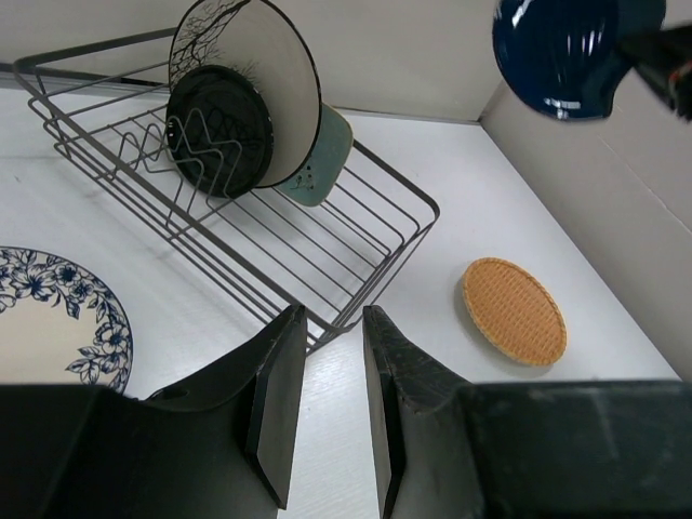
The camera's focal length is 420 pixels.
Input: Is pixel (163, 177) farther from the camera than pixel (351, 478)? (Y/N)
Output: Y
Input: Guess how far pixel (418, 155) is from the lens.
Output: 789 millimeters
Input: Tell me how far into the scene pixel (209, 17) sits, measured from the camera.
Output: 456 millimeters
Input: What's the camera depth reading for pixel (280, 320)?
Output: 125 millimeters
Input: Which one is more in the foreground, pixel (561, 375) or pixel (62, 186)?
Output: Pixel (62, 186)
